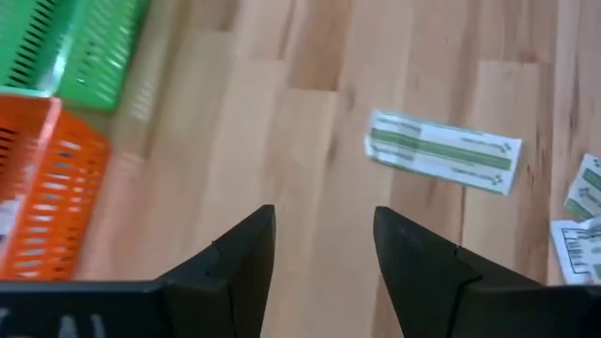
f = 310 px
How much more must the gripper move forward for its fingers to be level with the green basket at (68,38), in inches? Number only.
4.5
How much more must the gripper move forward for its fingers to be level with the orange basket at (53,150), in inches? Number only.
3.3
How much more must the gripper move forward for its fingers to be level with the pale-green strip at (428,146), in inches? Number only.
3.5
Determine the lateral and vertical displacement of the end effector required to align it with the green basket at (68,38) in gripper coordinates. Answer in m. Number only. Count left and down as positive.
(0.161, -0.070)
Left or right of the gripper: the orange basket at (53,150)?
left
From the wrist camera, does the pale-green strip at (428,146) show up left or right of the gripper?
right
